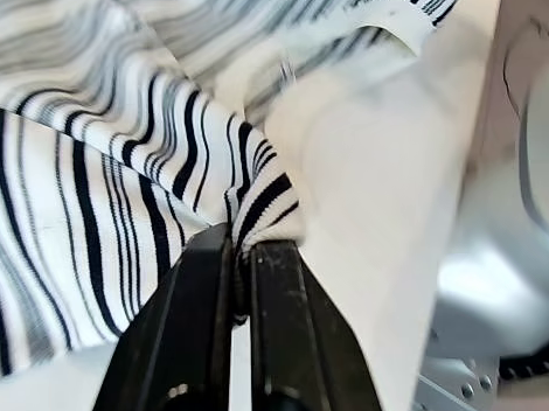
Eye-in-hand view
Of point (23, 32) and point (119, 286), the one nearer the lens is point (119, 286).
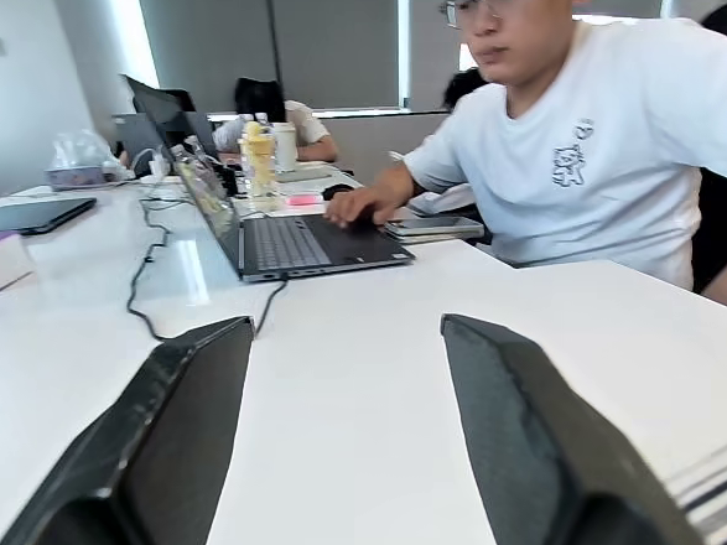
Of point (342, 466) and point (95, 178), the one nearer the lens is point (342, 466).
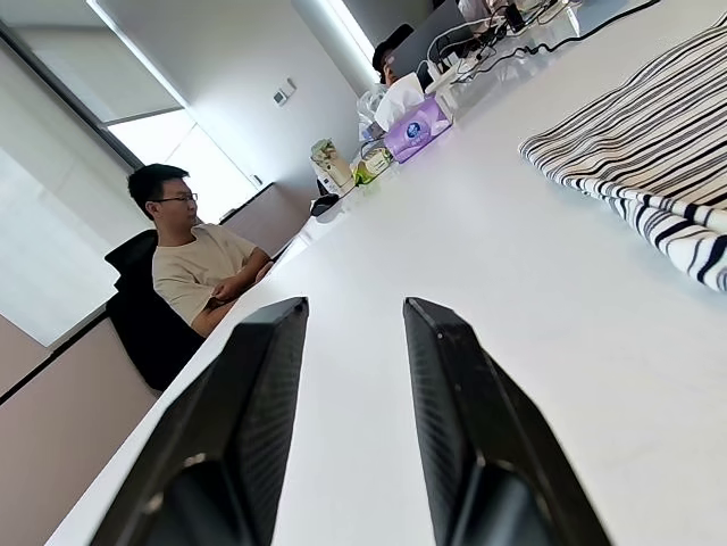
Of point (205, 247) and point (234, 334), the one nearer the lens is point (234, 334).
